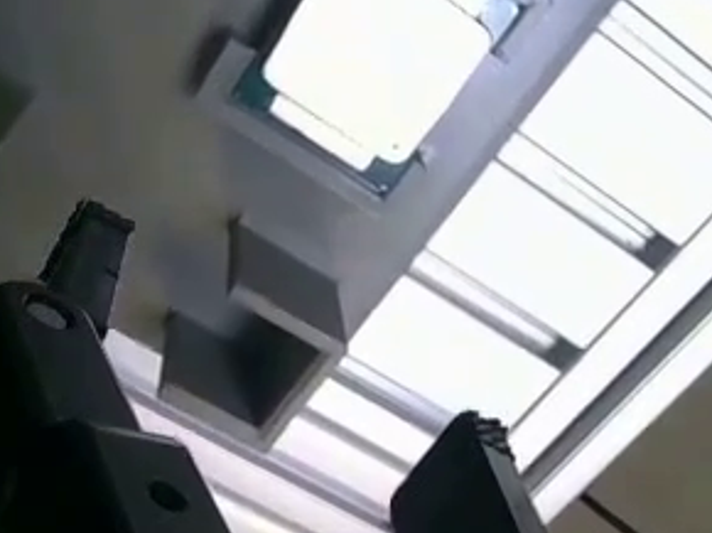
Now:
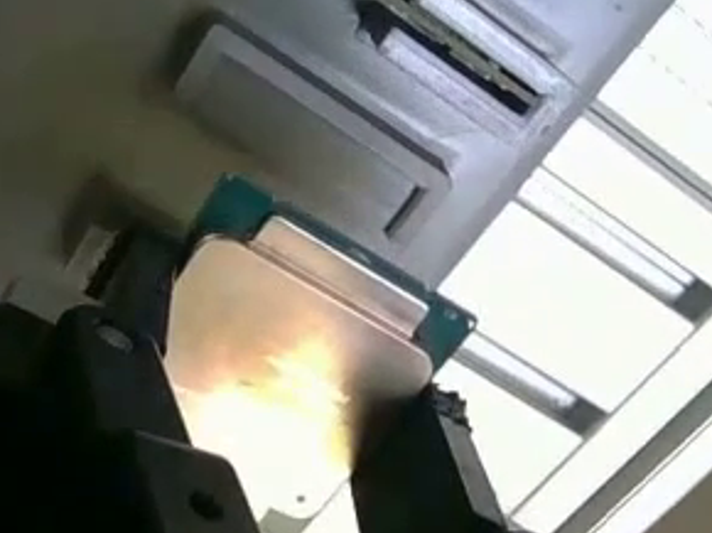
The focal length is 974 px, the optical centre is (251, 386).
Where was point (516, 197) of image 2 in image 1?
[600, 27]
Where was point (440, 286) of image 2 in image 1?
[531, 109]
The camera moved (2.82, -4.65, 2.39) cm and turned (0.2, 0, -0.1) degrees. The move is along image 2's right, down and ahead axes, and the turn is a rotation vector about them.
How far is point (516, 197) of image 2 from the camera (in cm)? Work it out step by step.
Same point in image 1: (600, 27)
Lens distortion: small
With the camera's turn undone = (600, 27) rotated by (-0.2, 0, 0.1) degrees = (600, 31)
Parallax in y = 31 − 197 = -166 px
Pixels from centre = 31 − 386 = -355 px
Depth = (focal length × move down − pixels from centre × move ahead) / parallax = (974 × (-4.65) − (-355) × 2.39) / (-166) = (-4529.1 − (-848.45)) / (-166) = -3680.65 / (-166) = 22.2 cm
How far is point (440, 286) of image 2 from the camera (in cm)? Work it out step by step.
Same point in image 1: (531, 109)
Lens distortion: small
With the camera's turn undone = (531, 109) rotated by (-0.2, 0, 0.1) degrees = (531, 113)
Parallax in y = 113 − 286 = -173 px
Pixels from centre = 113 − 386 = -273 px
Depth = (focal length × move down − pixels from centre × move ahead) / parallax = (974 × (-4.65) − (-273) × 2.39) / (-173) = (-4529.1 − (-652.47)) / (-173) = -3876.63 / (-173) = 22.4 cm
